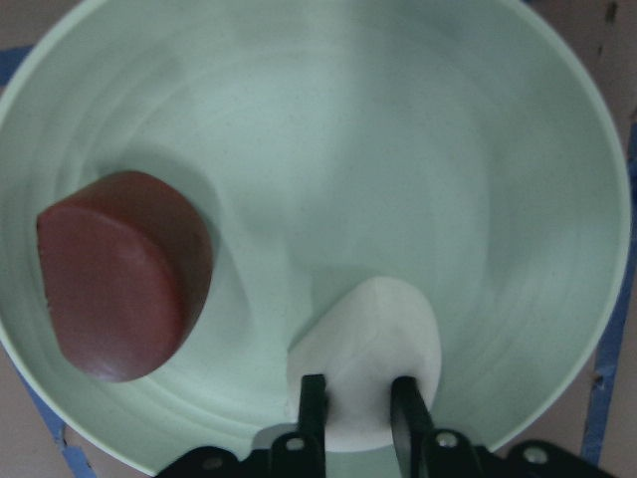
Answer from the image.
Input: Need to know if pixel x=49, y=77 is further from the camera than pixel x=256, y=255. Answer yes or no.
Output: No
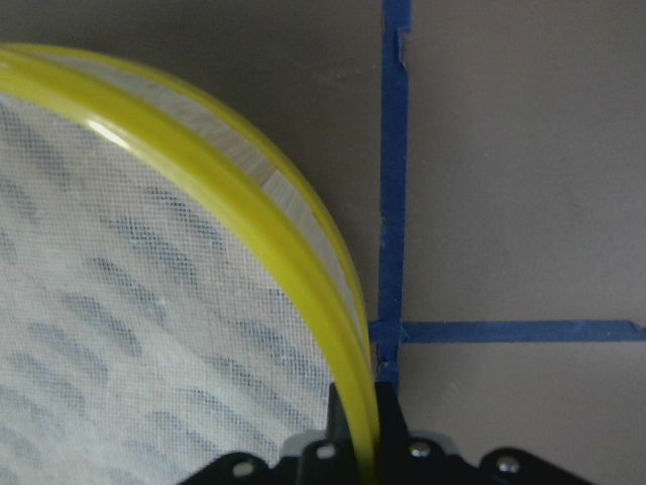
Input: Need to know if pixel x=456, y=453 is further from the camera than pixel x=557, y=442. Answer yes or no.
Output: No
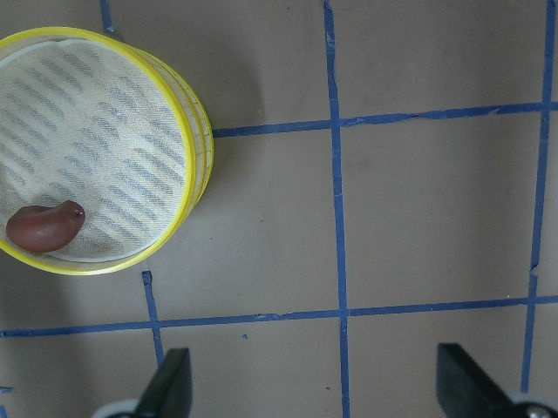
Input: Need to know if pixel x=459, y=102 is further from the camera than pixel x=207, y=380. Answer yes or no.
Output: No
